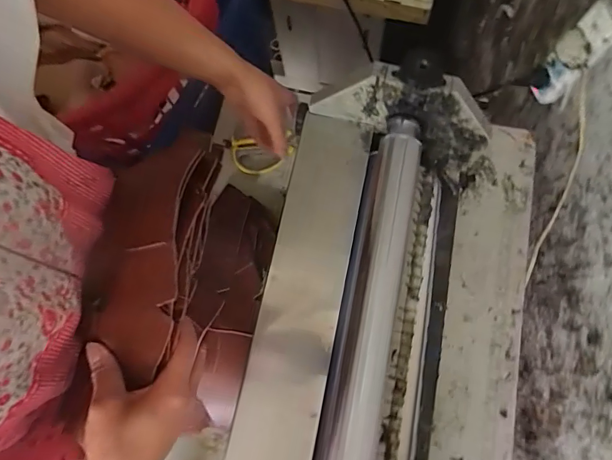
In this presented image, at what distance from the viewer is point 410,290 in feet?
1.620

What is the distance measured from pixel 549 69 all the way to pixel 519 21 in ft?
1.576

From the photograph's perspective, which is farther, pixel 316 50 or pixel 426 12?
pixel 316 50

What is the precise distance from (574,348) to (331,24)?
960 millimetres

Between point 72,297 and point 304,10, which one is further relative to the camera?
point 304,10

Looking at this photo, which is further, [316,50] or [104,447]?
[316,50]

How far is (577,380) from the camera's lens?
1.861 feet

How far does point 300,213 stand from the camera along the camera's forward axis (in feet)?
2.037

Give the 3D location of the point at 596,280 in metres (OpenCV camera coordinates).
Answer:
(0.417, 0.073, 0.559)

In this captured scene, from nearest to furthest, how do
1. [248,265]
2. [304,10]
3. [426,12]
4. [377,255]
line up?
[377,255] < [248,265] < [426,12] < [304,10]

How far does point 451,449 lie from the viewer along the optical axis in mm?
560

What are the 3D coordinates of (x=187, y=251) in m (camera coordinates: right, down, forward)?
(-0.097, 0.018, 0.356)

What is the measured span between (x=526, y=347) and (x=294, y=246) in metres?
0.477

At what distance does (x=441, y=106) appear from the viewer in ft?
1.448

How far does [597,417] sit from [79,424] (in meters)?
0.614

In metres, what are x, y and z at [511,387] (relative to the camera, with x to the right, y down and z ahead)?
(0.296, 0.226, 0.569)

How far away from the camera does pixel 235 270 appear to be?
0.592 meters

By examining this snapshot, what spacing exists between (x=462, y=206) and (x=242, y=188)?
352 mm

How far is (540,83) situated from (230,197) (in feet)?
1.757

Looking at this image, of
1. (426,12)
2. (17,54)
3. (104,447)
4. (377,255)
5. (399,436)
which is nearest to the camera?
(17,54)

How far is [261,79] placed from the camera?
1.593ft

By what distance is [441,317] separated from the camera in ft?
1.830

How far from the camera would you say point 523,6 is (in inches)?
39.06
